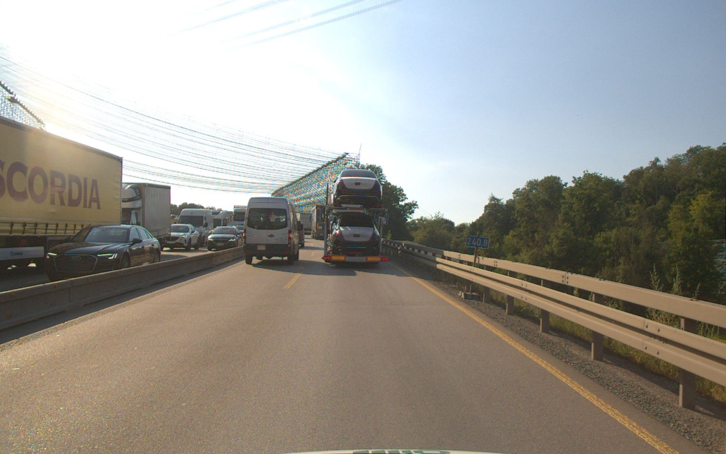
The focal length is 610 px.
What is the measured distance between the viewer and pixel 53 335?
27.7 feet

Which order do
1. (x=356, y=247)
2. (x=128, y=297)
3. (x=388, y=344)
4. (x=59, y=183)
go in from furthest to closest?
(x=356, y=247) > (x=59, y=183) > (x=128, y=297) > (x=388, y=344)

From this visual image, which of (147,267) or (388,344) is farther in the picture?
(147,267)

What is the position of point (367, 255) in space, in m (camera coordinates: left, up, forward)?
(0.04, -1.21, 24.14)

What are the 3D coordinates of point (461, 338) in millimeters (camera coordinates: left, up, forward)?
(-1306, -1536, 8577)

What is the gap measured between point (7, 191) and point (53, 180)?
2.60m

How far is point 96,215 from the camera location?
850 inches

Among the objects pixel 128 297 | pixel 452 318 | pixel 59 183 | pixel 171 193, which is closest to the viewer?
pixel 452 318

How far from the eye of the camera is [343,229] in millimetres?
23205

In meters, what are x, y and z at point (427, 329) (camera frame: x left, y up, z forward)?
(-0.87, -1.52, 9.13)

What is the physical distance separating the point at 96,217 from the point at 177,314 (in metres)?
13.0

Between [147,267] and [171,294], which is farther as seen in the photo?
[147,267]

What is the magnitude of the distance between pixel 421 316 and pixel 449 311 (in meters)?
0.76

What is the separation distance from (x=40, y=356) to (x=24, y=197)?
11293 mm

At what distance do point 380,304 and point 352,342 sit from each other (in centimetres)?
406

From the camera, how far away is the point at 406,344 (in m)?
8.02

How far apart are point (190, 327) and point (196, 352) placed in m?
1.87

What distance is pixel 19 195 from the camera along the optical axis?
16.3m

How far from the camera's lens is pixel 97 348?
754 cm

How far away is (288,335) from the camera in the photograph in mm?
8525

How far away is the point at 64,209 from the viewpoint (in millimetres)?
18970

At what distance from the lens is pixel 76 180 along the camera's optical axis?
19.9m

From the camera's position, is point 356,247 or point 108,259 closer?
point 108,259
